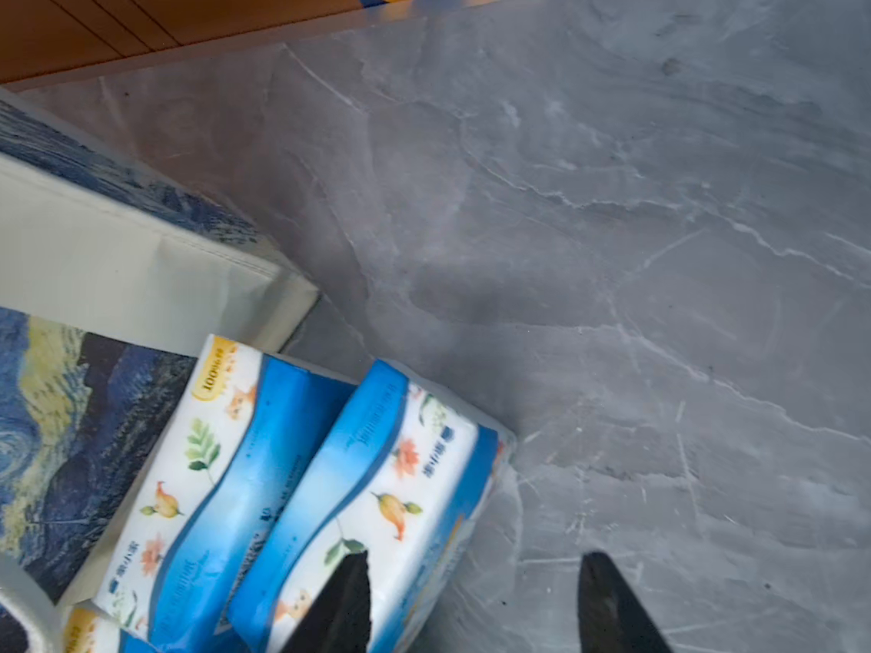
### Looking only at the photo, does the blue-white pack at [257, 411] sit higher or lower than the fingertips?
Higher.

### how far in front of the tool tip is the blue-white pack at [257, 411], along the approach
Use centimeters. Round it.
14 centimeters.

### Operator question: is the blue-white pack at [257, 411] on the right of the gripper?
Nope.

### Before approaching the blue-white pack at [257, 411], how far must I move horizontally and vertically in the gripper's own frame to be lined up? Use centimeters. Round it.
Left 11 centimeters, down 8 centimeters.

